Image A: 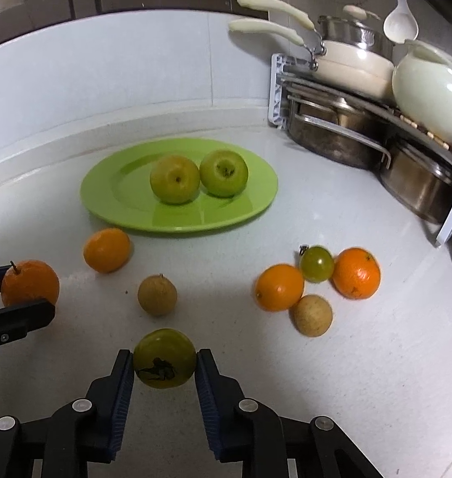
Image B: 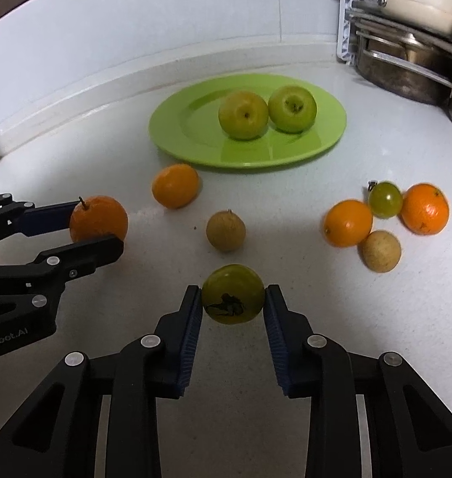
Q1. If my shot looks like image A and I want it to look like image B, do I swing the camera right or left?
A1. left

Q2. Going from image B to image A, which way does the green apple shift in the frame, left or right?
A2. left

